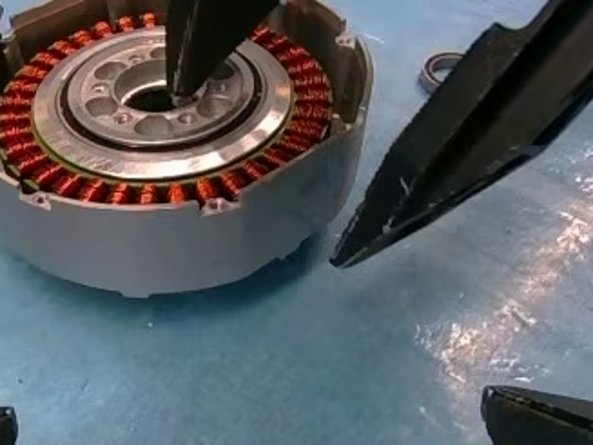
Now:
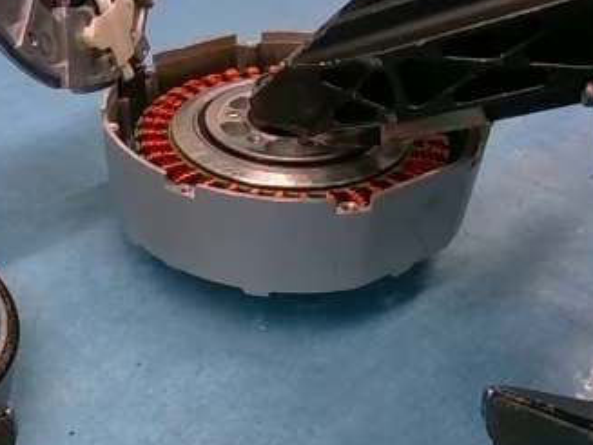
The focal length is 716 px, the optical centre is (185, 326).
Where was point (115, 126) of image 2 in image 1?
out of view
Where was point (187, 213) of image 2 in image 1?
[47, 224]
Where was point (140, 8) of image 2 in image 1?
out of view
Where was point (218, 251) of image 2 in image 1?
[91, 259]
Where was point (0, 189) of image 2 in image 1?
out of view
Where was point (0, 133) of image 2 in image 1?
out of view
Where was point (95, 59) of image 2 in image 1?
out of view
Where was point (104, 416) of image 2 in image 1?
out of view
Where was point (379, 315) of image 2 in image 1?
[271, 299]
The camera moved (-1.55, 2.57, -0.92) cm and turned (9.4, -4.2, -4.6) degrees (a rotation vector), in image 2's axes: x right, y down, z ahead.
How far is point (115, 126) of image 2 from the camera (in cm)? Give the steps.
Same point in image 1: out of view, so can't triangulate
Depth by eye ≈ 17.6 cm
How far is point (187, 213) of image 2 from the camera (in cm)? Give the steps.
Same point in image 1: (47, 224)
Lens distortion: small
Without the rotation = (47, 224) rotated by (-9.4, 4.2, 4.6) degrees = (106, 334)
Parallax in y = 334 - 213 = 121 px
Pixels from centre = 334 - 326 = 8 px
Depth = (focal length * move down - pixels from centre * move ahead) / parallax = (716 * 2.57 - 8 * (-0.92)) / 121 = (1840.12 - (-7.36)) / 121 = 1847.48 / 121 = 15.3 cm
